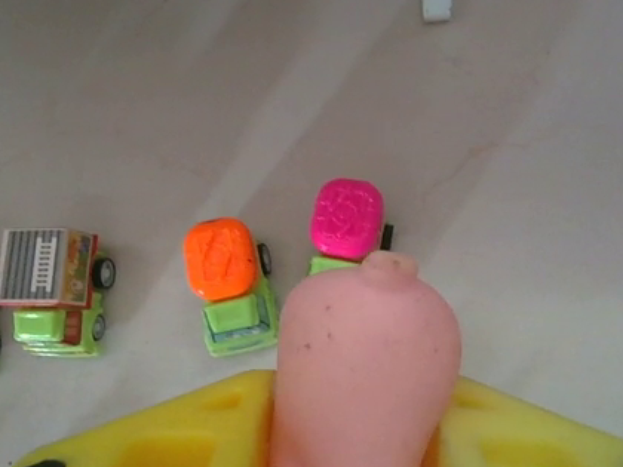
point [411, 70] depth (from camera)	0.251 m
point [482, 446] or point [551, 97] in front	point [482, 446]
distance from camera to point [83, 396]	0.249 m
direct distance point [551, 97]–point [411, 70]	0.060 m
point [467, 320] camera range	0.228 m
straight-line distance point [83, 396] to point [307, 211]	0.120 m
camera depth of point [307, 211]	0.247 m
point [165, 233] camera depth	0.256 m
